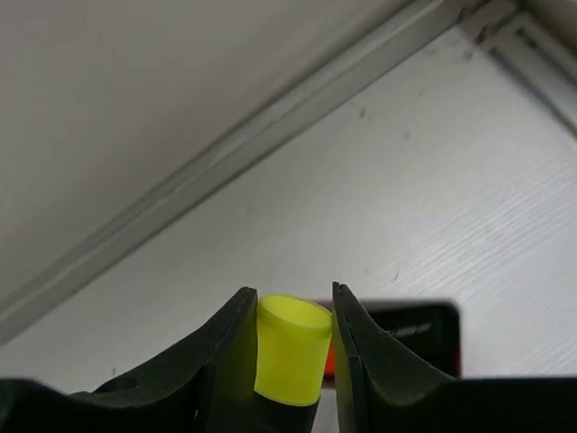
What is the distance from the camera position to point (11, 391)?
0.03 meters

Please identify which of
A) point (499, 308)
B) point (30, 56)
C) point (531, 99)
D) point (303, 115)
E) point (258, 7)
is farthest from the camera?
point (303, 115)

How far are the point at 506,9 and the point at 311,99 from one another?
0.20 meters

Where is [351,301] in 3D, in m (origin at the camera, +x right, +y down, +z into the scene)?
(0.017, 0.023, 0.124)

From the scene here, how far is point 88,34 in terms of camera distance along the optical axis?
30.1cm

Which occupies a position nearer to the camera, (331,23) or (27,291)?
(331,23)

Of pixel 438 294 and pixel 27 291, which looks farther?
pixel 27 291

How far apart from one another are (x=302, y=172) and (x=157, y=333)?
7.61 inches

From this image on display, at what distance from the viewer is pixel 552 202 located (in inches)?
13.53

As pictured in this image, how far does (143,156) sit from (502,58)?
332 mm

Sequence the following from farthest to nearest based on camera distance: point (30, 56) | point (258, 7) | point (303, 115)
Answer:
point (303, 115), point (258, 7), point (30, 56)

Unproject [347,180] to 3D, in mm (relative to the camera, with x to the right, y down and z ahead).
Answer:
(52, -31, 399)

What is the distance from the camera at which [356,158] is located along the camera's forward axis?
0.40m

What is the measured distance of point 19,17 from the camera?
0.27 m

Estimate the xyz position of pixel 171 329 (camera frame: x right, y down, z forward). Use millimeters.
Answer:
(-103, 100, 407)

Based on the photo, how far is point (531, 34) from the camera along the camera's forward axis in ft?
1.33

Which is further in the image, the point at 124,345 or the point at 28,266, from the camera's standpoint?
the point at 28,266

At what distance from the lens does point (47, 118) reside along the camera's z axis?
33.5cm

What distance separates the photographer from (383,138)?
0.40 meters

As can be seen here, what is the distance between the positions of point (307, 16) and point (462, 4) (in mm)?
156

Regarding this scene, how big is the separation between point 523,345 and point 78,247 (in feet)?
1.36

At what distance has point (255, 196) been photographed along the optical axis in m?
0.42

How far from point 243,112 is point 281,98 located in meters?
0.04
